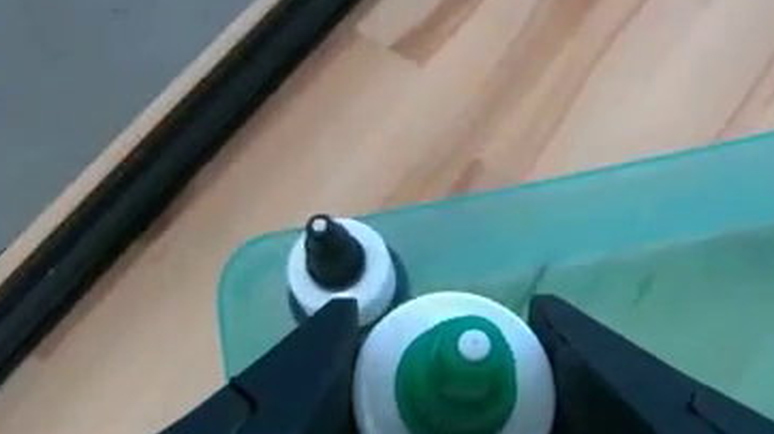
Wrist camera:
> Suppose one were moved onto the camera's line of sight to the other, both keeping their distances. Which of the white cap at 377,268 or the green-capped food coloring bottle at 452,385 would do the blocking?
the green-capped food coloring bottle
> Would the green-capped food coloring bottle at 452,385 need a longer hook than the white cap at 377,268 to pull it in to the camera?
no
